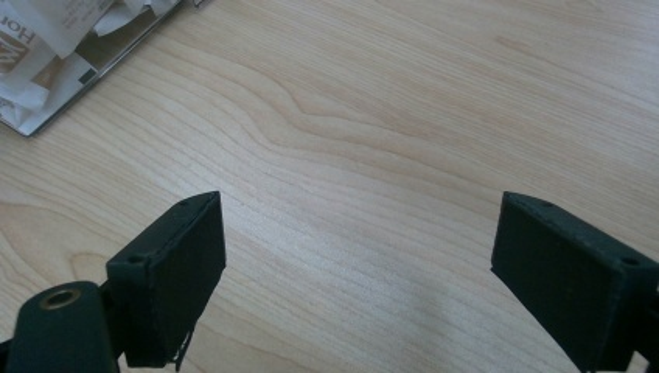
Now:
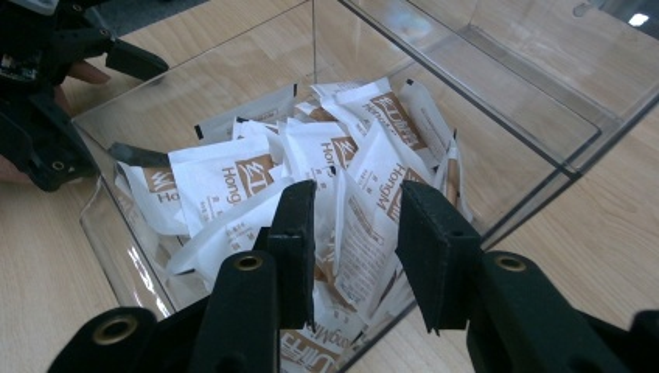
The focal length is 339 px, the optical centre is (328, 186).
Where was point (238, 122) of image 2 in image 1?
out of view
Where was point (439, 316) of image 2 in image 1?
on the gripper
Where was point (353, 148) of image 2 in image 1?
out of view
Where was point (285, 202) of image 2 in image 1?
on the gripper
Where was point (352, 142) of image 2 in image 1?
out of view
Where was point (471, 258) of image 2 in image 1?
on the gripper
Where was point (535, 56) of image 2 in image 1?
out of view
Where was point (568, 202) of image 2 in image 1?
out of view
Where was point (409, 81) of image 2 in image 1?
out of view
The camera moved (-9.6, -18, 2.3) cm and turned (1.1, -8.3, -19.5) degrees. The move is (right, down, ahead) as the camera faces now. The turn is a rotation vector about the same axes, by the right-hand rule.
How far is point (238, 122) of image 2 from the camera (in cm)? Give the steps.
Match in image 1: out of view, so can't triangulate
Estimated depth ≈ 19.7 cm
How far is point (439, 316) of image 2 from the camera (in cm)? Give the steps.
Match in image 1: it moves with the camera, so can't triangulate
Estimated depth ≈ 7.8 cm
